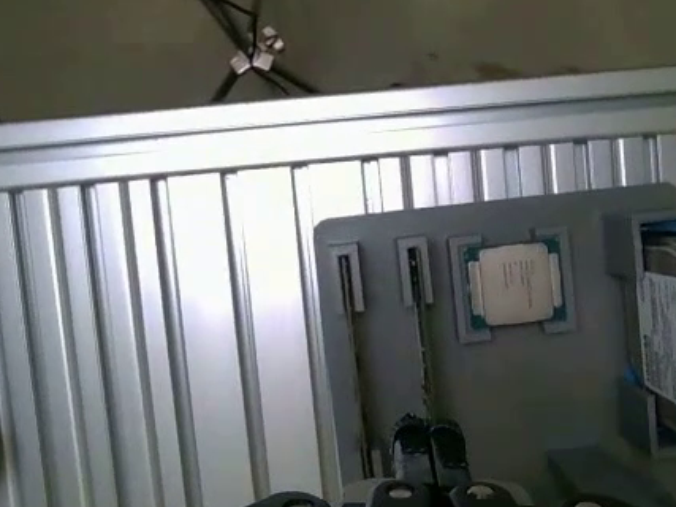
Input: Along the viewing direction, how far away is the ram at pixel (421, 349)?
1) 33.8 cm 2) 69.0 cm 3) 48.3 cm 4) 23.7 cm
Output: 1)
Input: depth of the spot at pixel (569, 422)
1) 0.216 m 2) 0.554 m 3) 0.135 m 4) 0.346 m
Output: 4)
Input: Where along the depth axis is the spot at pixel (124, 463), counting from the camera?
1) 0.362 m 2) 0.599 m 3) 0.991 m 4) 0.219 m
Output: 1)
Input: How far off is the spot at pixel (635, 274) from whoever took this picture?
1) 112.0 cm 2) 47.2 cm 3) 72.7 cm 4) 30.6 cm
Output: 4)
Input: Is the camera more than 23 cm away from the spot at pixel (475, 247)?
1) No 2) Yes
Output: 2)
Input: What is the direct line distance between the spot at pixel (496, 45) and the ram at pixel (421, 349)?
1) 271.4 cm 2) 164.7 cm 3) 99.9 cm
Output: 3)
